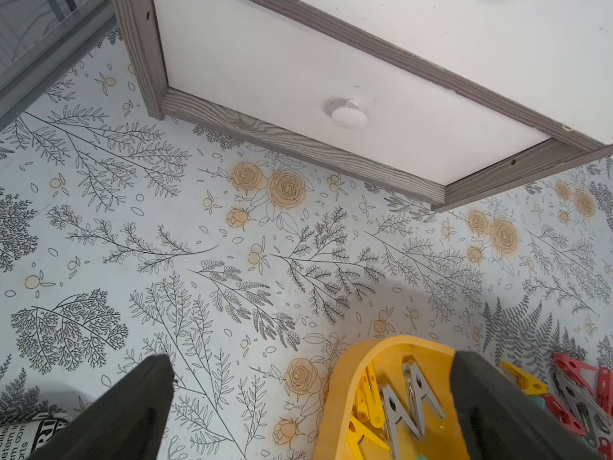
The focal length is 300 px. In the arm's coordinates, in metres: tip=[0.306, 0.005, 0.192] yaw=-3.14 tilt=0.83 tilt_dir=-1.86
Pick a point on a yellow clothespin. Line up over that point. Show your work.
Yellow clothespin: pixel (536, 386)
Where the gripper would land: (243, 324)
Error right in the picture ≈ 0.313 m
Error up in the picture ≈ -0.063 m
Picture right, in the arm's axes = (cos(yaw), sin(yaw)) = (cos(-3.14), sin(-3.14)) = (-1.000, -0.002)
Picture up, in the arm's axes = (-sin(yaw), cos(yaw)) = (0.002, -1.000)
Move = error right × picture right + error up × picture up = 0.313 × (-1.000, -0.002) + (-0.063) × (0.002, -1.000) = (-0.313, 0.062) m
Target = tip + move = (0.306, 0.005) + (-0.313, 0.062) = (-0.007, 0.067) m
Distance to move = √((-0.313)² + 0.062²) = 0.319 m
Lined up to begin with (within 0.02 m)? 0.319 ≥ 0.02, so no
